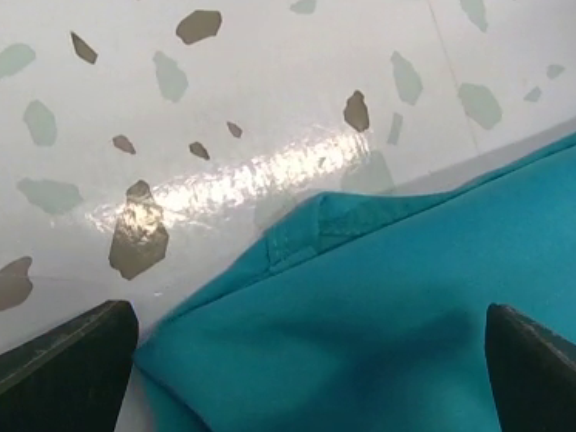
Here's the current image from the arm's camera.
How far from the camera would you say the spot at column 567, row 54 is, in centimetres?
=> approx. 21.2 centimetres
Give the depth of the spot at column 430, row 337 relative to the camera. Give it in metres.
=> approx. 0.163 metres
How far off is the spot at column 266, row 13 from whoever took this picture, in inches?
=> approx. 7.0 inches
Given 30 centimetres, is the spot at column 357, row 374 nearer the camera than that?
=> yep
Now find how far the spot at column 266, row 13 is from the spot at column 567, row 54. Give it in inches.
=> approx. 4.5 inches
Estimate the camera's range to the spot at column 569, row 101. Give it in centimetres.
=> approx. 21.1 centimetres
